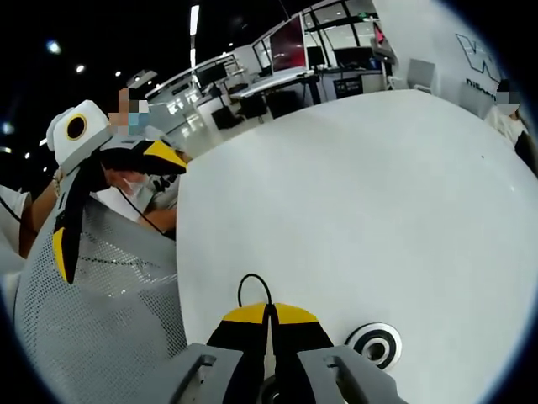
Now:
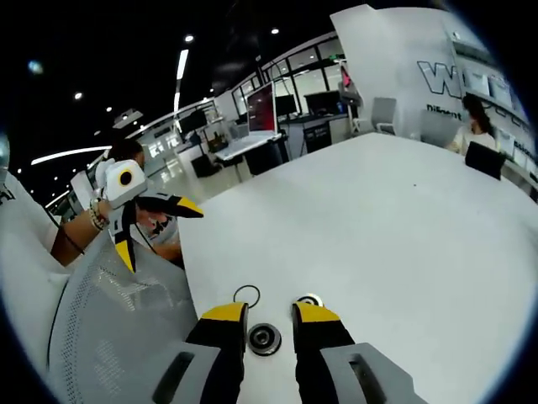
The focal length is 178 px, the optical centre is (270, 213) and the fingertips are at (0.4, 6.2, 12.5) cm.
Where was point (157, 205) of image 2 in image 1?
[124, 159]
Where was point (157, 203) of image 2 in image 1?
[123, 156]
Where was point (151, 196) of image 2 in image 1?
[115, 147]
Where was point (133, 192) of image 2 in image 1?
[89, 145]
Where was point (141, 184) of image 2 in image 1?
[101, 133]
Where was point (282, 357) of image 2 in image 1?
out of view
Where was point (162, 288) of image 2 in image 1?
[143, 265]
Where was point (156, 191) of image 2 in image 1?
[122, 138]
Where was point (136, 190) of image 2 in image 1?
[94, 142]
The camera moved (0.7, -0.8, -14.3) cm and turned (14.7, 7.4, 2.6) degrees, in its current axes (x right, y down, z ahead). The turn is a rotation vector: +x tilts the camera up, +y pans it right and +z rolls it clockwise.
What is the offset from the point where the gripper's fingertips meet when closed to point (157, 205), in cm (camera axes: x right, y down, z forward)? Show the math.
Same point in image 1: (124, 159)
Lens distortion: too large to triangulate
Estimated depth ≈ 25.0 cm
Right of the camera ≈ -18.6 cm
Down from the camera ≈ -1.3 cm
From the fingertips = (right, down, depth) - fingertips = (-18.6, -1.3, 25.0) - (0.4, 6.2, 12.5) = (-19.0, -7.5, 12.5) cm
Between the fingers? no
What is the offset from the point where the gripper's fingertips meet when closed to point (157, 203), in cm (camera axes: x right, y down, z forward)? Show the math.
Same point in image 1: (123, 156)
Lens distortion: too large to triangulate
Estimated depth ≈ 24.8 cm
Right of the camera ≈ -18.5 cm
Down from the camera ≈ -1.7 cm
From the fingertips = (right, down, depth) - fingertips = (-18.5, -1.7, 24.8) - (0.4, 6.2, 12.5) = (-18.9, -7.9, 12.3) cm
Between the fingers? no
